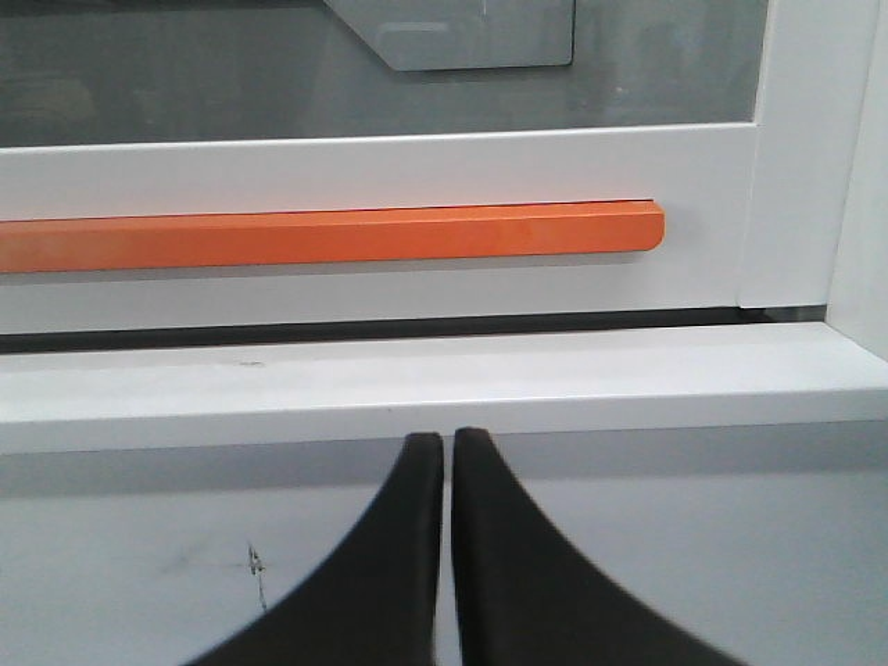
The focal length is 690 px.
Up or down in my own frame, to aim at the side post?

up

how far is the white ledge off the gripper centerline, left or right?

0.012 m to the left

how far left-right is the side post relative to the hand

0.200 m to the right

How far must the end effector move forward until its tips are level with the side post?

about 0.266 m

